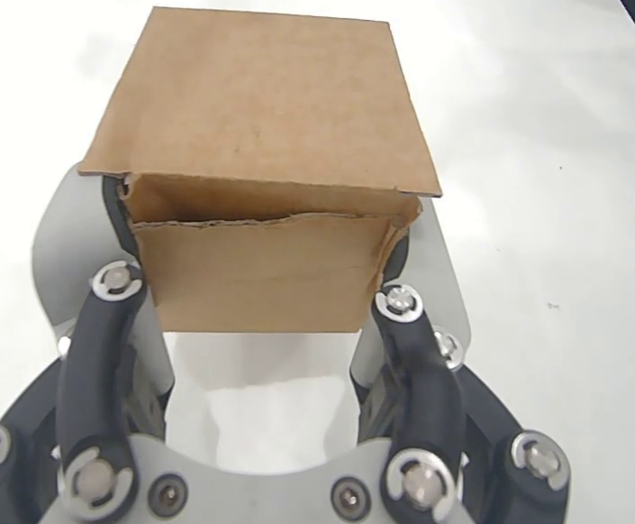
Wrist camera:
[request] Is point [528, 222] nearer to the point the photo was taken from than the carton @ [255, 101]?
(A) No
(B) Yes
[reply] A
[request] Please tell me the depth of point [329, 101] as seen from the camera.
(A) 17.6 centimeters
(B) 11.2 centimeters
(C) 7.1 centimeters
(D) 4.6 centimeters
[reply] B
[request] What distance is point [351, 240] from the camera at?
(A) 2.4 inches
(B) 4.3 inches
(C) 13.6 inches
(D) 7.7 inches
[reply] B
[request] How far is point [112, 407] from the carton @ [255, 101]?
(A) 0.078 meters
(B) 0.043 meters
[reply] A
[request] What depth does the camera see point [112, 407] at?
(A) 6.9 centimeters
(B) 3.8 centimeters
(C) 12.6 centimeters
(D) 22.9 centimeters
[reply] A
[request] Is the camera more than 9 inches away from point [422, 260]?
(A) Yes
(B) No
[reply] B
